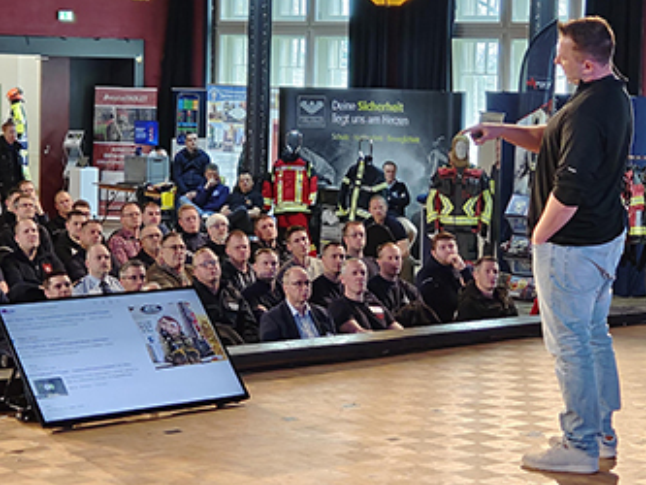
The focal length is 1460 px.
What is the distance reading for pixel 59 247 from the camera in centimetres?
1077

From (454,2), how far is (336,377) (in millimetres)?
10692

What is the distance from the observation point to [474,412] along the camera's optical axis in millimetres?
5498

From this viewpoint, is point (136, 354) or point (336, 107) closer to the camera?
point (136, 354)

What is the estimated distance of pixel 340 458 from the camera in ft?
15.6

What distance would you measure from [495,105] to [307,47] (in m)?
5.65

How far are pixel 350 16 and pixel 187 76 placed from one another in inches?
121

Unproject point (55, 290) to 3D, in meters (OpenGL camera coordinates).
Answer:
(-1.39, -0.25, -7.59)

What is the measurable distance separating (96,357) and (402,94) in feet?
31.0

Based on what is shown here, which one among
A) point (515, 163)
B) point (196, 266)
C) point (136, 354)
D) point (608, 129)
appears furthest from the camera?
point (515, 163)

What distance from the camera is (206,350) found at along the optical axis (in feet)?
18.3

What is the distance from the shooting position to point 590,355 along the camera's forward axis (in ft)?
14.8

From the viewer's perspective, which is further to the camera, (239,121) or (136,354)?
(239,121)

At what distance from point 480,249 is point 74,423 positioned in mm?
8913

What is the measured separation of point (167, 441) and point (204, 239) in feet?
20.0

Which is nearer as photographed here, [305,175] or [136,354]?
[136,354]

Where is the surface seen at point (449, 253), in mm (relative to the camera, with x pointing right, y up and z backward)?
(790, -67, -9142)

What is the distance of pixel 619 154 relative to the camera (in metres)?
4.44

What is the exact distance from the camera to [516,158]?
507 inches

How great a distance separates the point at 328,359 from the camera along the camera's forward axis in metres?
6.39

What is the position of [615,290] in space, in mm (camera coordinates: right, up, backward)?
(2636, -427, -13138)

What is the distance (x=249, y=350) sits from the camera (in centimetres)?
620

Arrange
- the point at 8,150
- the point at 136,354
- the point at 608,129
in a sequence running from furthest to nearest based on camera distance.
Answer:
the point at 8,150 → the point at 136,354 → the point at 608,129
